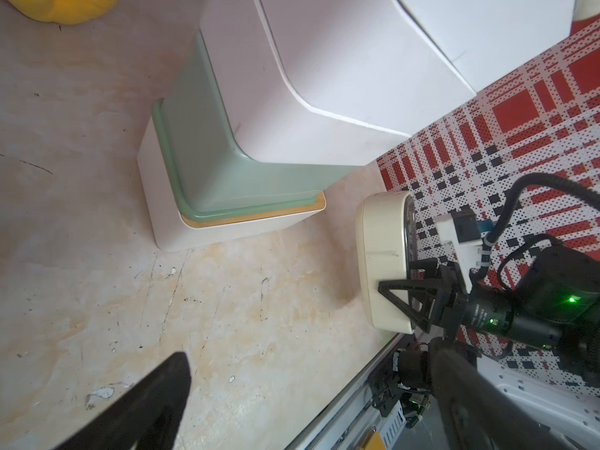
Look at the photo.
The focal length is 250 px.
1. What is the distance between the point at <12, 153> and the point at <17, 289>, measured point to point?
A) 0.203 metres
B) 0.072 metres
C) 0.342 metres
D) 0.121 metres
D)
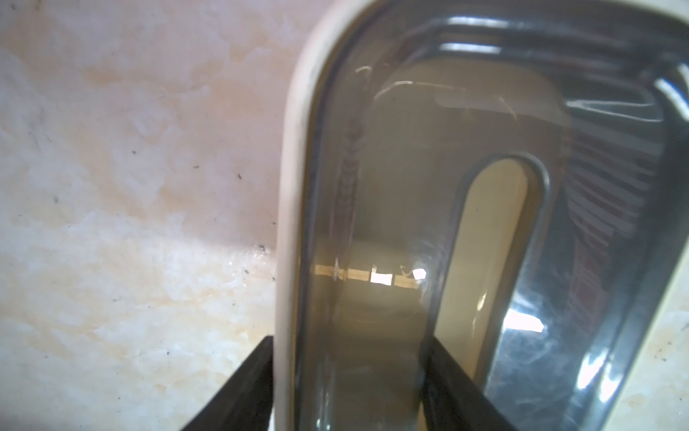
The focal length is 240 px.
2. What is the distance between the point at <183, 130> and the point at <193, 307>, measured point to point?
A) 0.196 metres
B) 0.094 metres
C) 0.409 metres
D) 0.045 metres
B)
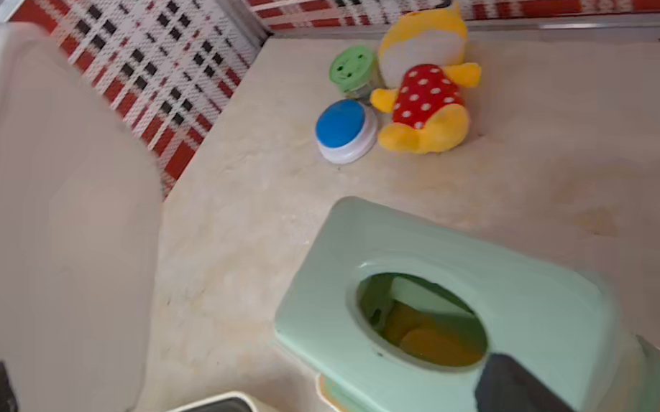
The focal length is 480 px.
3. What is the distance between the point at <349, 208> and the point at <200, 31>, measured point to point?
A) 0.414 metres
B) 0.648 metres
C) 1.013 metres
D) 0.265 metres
B)
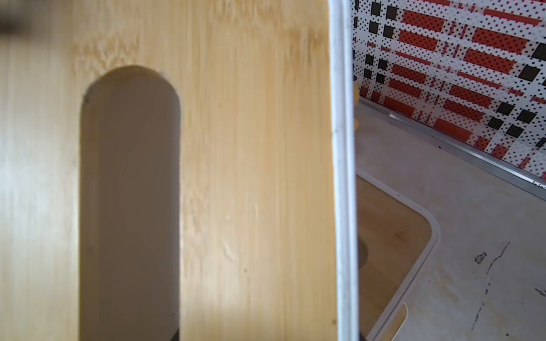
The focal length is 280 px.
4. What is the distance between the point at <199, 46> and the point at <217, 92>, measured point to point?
0.014 metres
